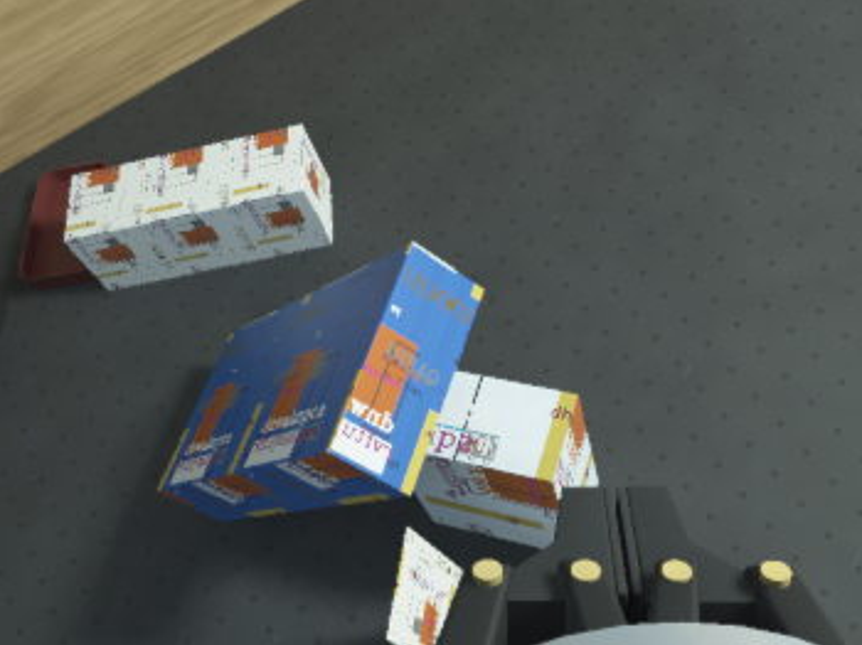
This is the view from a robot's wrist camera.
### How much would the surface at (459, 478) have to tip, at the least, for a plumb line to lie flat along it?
Approx. 0 deg.

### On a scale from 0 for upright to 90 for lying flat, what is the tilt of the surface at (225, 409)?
Approx. 49 deg.

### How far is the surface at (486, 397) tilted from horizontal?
Approx. 0 deg.

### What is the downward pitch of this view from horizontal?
Approx. 56 deg.

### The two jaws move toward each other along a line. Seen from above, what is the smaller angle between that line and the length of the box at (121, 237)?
Approx. 7 deg.

